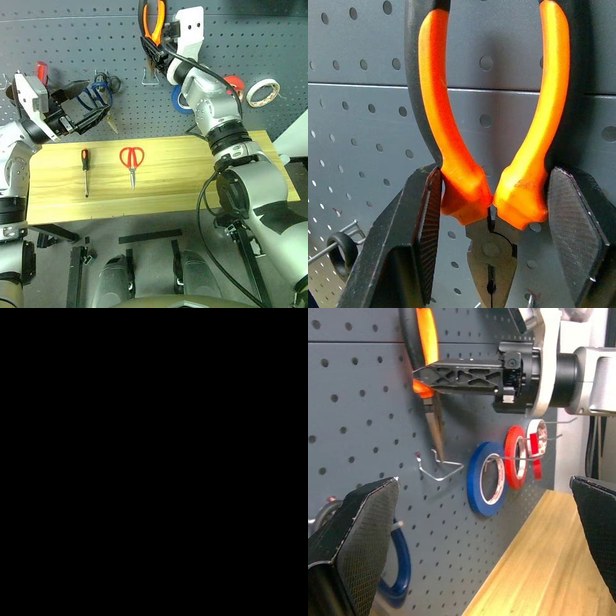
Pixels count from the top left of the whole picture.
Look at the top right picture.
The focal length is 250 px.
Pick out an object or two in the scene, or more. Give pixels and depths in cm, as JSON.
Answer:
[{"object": "pliers", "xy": [517, 192], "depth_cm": 8.4}]

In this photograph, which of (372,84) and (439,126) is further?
(372,84)

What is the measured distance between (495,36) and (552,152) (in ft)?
0.158

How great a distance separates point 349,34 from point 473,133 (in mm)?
82

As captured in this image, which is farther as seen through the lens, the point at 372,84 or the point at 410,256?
the point at 372,84

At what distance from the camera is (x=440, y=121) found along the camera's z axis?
8.1 centimetres

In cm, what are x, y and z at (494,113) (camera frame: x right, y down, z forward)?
(1.4, -1.7, 10.6)

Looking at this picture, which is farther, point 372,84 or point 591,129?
point 372,84

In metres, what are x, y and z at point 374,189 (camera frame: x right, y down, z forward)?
(-0.058, 0.023, 0.168)

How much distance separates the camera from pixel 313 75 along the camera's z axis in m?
0.154

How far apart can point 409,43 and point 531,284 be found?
128mm

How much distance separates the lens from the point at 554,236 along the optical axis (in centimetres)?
8.5

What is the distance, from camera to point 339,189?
0.190 metres

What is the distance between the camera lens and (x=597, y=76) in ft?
0.265

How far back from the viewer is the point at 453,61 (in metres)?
0.107

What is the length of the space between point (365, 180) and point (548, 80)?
0.135m

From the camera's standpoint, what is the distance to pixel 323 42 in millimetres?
139

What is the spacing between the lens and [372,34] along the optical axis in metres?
0.122
